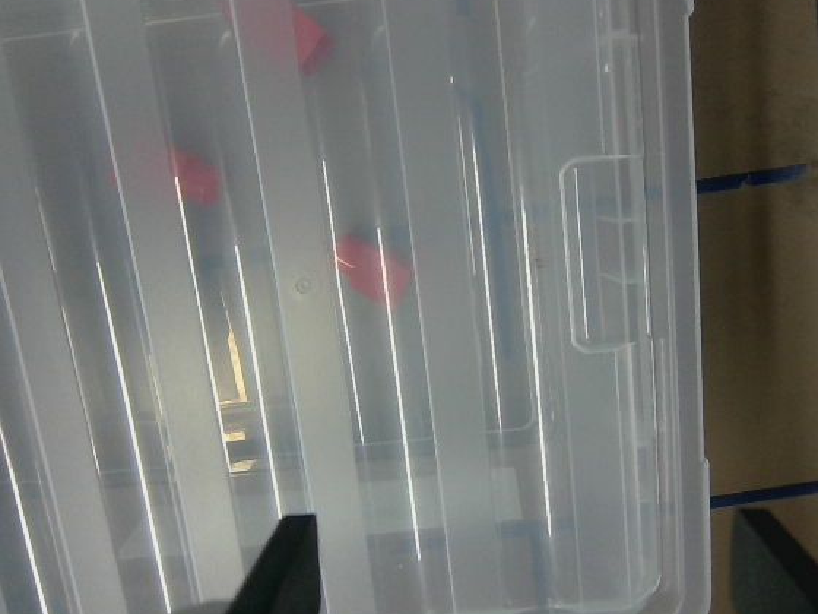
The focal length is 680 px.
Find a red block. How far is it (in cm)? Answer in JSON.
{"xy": [361, 263], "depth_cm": 39.2}
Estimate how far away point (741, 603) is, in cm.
14.1
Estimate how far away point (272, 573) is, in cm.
11.9
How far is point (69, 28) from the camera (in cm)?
36.2
